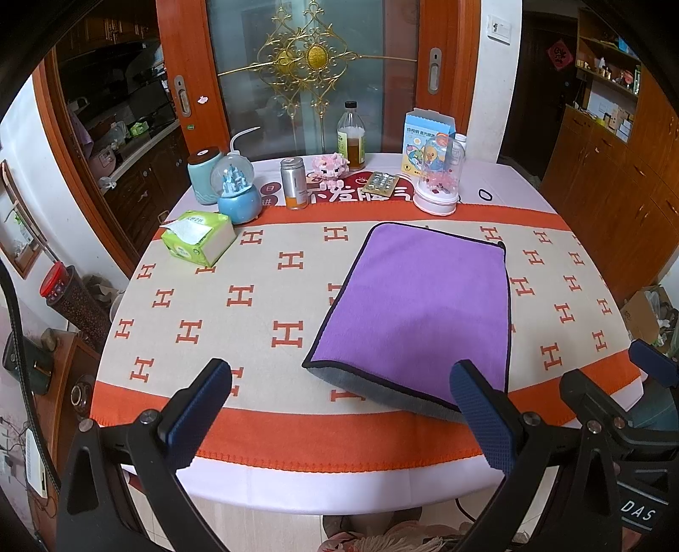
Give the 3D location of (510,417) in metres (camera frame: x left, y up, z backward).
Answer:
(-0.058, -0.044, -0.066)

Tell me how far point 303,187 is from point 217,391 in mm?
518

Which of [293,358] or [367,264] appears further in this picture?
[367,264]

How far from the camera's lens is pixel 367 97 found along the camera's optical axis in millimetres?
662

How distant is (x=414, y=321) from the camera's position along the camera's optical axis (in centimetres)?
38.0

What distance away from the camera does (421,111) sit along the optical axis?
0.533 metres

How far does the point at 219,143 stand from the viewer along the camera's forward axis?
721 millimetres

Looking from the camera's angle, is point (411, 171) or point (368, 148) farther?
point (368, 148)

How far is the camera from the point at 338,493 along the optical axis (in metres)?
0.242

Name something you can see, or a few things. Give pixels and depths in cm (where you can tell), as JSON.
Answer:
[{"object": "blue snow globe", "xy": [238, 195], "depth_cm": 50.4}, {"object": "glass bottle", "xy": [352, 136]}, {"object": "purple towel", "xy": [418, 306], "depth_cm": 39.7}, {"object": "metal can", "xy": [294, 182], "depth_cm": 52.0}, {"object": "blue box", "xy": [424, 136]}, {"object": "dome ornament", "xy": [438, 178], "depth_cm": 50.0}]

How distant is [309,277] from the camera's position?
17.61 inches

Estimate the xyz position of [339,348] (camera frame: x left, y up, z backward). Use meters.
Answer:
(-0.002, -0.084, -0.360)

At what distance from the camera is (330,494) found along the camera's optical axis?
0.242m

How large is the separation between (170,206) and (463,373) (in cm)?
199.6

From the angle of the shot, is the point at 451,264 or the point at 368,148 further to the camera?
the point at 368,148

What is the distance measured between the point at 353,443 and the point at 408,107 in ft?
2.941

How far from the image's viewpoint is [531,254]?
1.539ft

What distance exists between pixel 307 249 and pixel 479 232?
37.6cm
